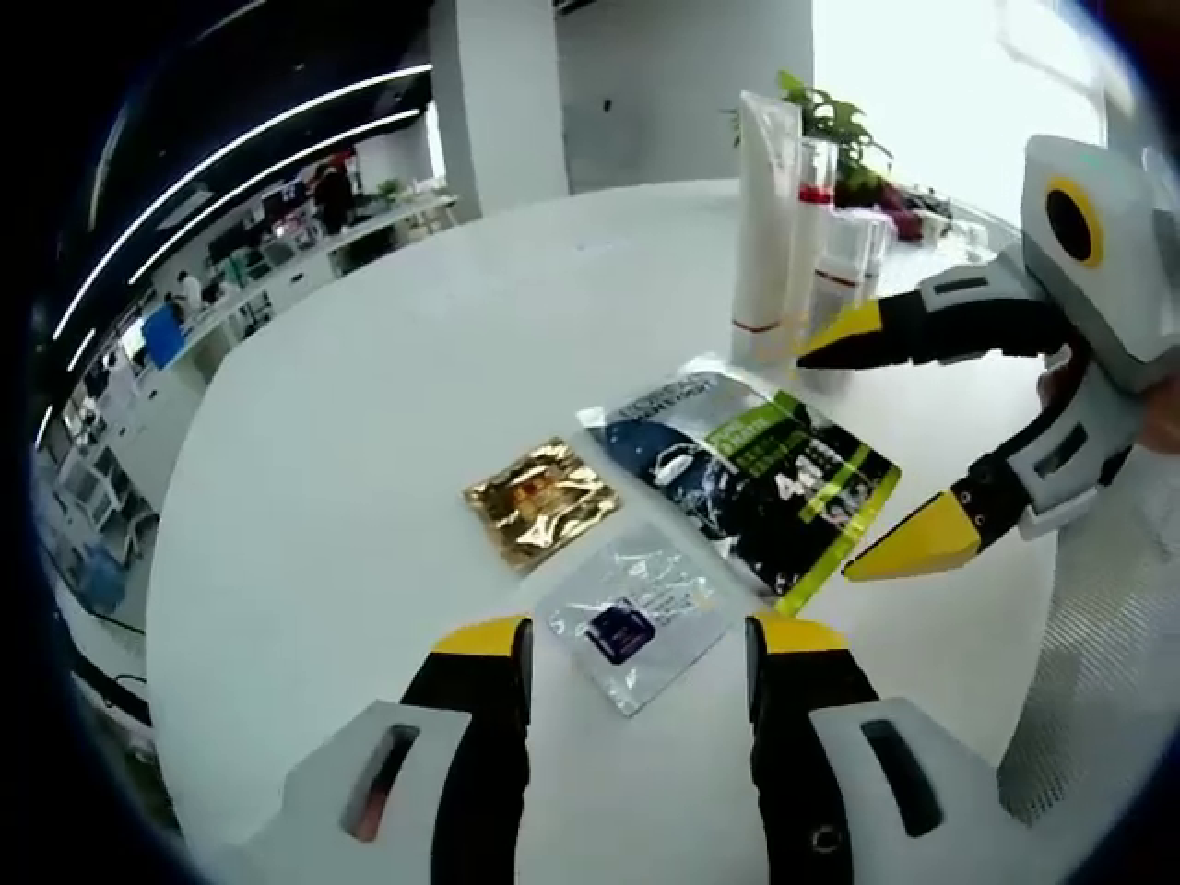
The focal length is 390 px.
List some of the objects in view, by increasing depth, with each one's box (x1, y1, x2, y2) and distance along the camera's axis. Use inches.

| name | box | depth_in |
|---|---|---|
| white squeeze tube | [732, 92, 802, 365] | 7.1 |
| white squeeze tube | [782, 138, 837, 354] | 7.2 |
| black green snack packet | [579, 358, 900, 616] | 7.2 |
| small white bottle | [800, 212, 879, 391] | 7.3 |
| gold foil packet | [465, 437, 621, 572] | 7.6 |

